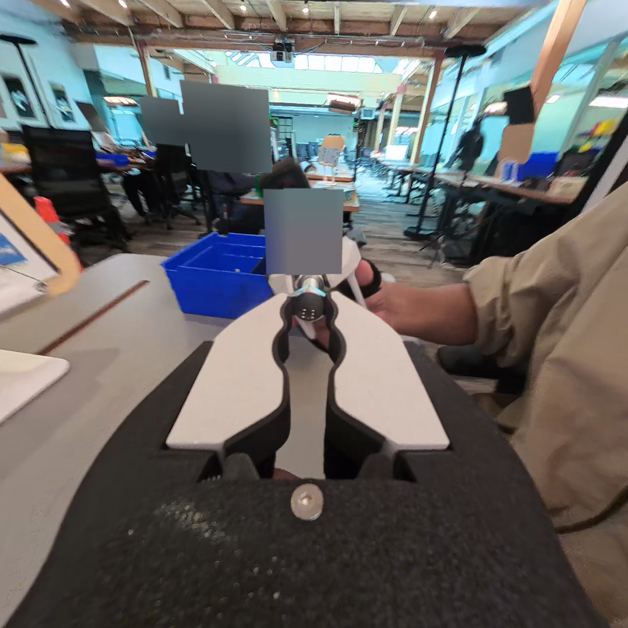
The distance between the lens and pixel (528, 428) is 31 centimeters.
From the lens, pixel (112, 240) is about 276 centimeters away.
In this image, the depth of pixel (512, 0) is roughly 291 centimeters.
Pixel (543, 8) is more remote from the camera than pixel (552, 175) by 97 centimeters.
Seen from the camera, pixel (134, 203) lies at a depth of 343 centimeters.
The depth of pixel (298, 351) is 44 centimeters.
